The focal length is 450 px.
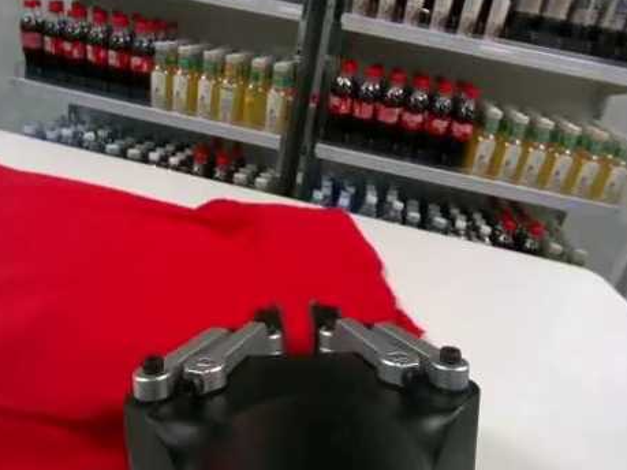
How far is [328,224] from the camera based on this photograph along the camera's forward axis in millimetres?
502

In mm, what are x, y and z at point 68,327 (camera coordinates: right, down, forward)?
(-153, 58, 277)

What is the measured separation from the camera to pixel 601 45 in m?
1.23

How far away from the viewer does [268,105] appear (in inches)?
52.87

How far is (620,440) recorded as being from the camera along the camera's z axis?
0.29m

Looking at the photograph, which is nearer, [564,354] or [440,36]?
[564,354]

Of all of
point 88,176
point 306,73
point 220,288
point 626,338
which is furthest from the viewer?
point 306,73

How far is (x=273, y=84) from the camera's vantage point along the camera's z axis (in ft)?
4.37

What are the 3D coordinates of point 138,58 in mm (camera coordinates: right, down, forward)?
(-523, -528, 1347)

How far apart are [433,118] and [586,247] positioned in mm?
670

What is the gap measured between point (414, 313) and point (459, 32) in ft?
3.65

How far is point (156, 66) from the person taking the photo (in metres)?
1.35

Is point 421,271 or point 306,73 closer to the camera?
point 421,271

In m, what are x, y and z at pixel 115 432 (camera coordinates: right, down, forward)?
(-0.097, 0.097, 0.216)

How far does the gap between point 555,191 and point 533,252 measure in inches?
7.30

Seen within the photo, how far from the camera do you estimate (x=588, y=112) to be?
1559 mm

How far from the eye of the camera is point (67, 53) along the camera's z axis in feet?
4.47

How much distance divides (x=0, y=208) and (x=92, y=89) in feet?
3.80

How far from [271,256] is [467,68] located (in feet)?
4.52

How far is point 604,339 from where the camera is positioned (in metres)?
0.41

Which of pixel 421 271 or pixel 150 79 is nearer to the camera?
pixel 421 271

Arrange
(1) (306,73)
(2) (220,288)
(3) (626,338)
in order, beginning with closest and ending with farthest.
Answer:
(2) (220,288)
(3) (626,338)
(1) (306,73)

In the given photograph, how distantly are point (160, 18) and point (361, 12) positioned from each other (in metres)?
0.75
